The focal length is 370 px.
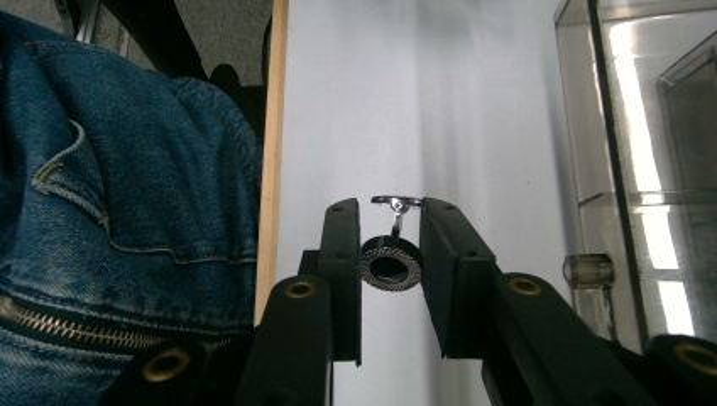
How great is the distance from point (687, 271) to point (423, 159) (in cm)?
14.1

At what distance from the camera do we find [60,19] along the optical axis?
1065mm

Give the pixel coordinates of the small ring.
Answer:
(389, 263)

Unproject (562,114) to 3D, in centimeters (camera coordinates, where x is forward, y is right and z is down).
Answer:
(20.4, 11.4, -4.9)

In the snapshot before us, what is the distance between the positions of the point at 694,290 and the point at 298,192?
20.6 centimetres

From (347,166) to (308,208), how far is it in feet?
0.11

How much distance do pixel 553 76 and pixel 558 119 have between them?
1.02 inches

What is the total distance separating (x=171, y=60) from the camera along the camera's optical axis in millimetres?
453

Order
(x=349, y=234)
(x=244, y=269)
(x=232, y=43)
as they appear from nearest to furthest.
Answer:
(x=349, y=234) → (x=244, y=269) → (x=232, y=43)

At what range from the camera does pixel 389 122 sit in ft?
0.70

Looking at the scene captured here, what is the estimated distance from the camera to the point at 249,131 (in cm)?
30.3

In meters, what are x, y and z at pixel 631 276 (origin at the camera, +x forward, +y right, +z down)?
(0.098, 0.074, 0.020)

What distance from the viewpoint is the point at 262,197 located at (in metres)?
0.23

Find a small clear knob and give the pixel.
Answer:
(589, 271)

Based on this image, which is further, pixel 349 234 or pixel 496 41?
pixel 496 41

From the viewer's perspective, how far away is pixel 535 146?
0.20 m

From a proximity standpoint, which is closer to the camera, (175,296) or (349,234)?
(349,234)

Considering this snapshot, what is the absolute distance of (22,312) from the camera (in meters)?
0.14

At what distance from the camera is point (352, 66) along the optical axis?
8.77 inches
